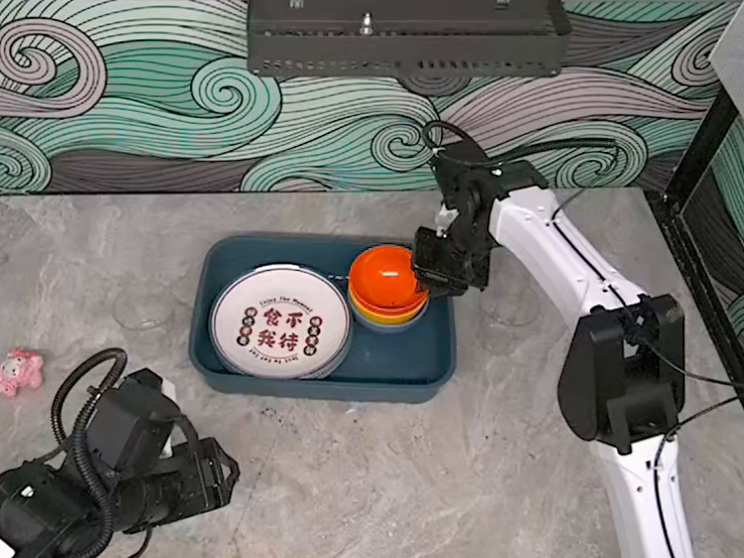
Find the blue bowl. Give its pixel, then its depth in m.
(367, 323), 1.030 m
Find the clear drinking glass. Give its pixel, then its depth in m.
(146, 313), 1.053 m
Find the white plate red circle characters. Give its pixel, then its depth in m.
(284, 321), 1.044 m
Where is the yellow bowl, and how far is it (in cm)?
(378, 321), 103.0 cm
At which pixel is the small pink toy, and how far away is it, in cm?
(21, 368), 98.5 cm
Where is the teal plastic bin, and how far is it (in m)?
(272, 313), 1.057 m
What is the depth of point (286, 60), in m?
1.070
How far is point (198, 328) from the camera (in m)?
1.007
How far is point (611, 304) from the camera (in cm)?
64.4
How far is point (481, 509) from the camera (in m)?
0.899
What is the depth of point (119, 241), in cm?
119.7
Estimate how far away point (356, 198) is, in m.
1.257
